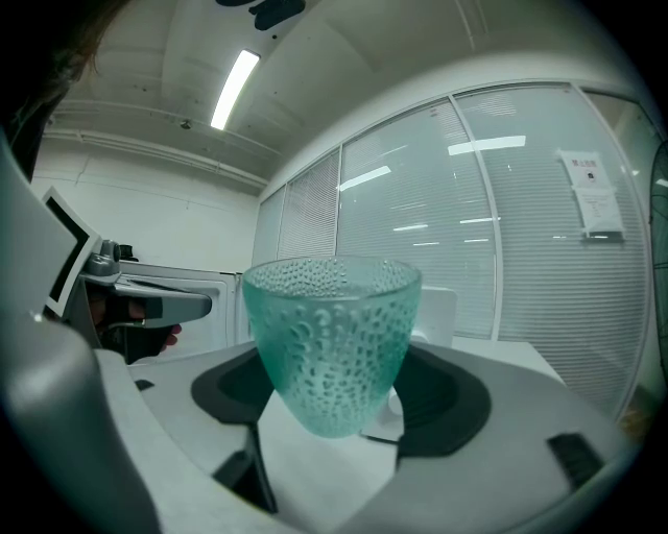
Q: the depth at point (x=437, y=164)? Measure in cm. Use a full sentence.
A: The depth of point (x=437, y=164) is 73.3 centimetres.
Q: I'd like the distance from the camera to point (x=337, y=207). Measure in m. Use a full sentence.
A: From the viewpoint of this photo, point (x=337, y=207) is 1.275 metres away.
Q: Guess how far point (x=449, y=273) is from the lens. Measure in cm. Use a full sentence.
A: Measured from the camera, point (x=449, y=273) is 67.9 centimetres away.
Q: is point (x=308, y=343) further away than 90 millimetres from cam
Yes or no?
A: No
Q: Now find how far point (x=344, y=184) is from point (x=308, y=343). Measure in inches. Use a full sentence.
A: The distance from point (x=308, y=343) to point (x=344, y=184) is 55.1 inches.
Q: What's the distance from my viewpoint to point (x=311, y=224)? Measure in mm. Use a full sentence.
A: Point (x=311, y=224) lies at roughly 1507 millimetres from the camera.
